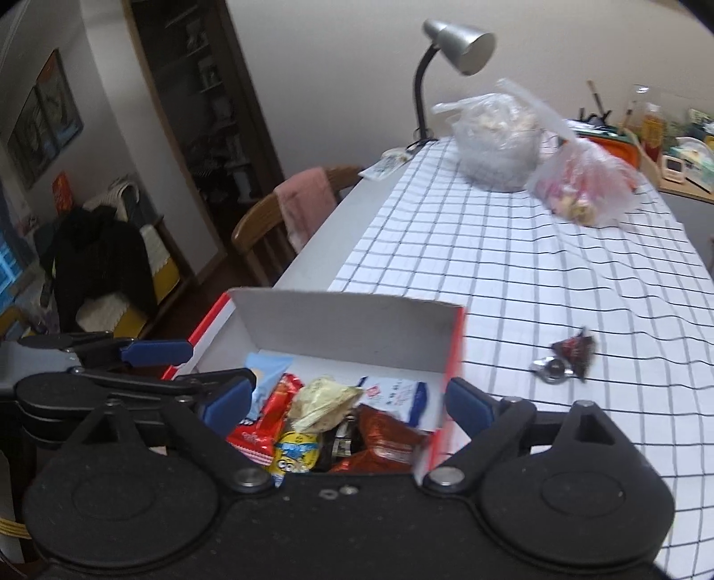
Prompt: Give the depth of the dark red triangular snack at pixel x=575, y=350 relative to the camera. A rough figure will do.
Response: ~30 cm

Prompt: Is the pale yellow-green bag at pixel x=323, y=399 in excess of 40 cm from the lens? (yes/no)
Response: No

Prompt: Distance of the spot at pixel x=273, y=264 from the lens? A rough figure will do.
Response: ~88 cm

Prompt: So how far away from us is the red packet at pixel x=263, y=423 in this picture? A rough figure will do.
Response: ~30 cm

